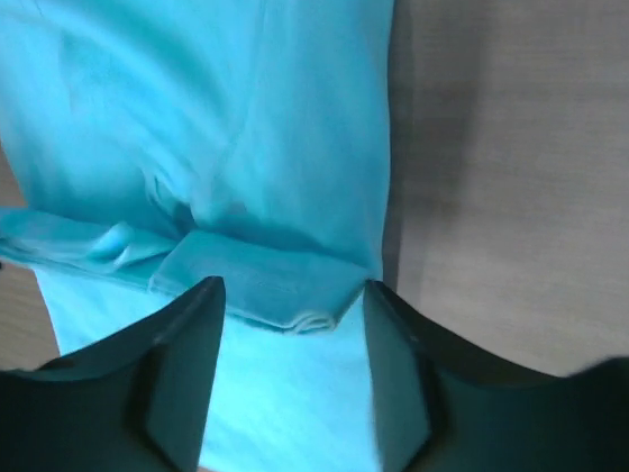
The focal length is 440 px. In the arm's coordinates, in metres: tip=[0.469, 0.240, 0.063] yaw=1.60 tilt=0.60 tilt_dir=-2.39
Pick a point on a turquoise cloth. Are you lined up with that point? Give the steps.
Turquoise cloth: pixel (189, 111)
Where the gripper would land if lowered vertically: (310, 263)
Gap right in the picture ≈ -0.057 m
Gap up in the picture ≈ 0.049 m
Picture right, in the arm's axes = (cos(yaw), sin(yaw)) = (cos(1.60), sin(1.60)) = (-0.029, 1.000)
Picture up, in the arm's axes = (-sin(yaw), cos(yaw)) = (-1.000, -0.029)
Move = gap right × picture right + gap up × picture up = -0.057 × (-0.029, 1.000) + 0.049 × (-1.000, -0.029) = (-0.047, -0.058) m
Target = tip + move = (0.469, 0.240) + (-0.047, -0.058) = (0.422, 0.182) m
Length of the move = √((-0.047)² + (-0.058)²) = 0.075 m
Lined up (within 0.02 m)? 0.075 ≥ 0.02, so no
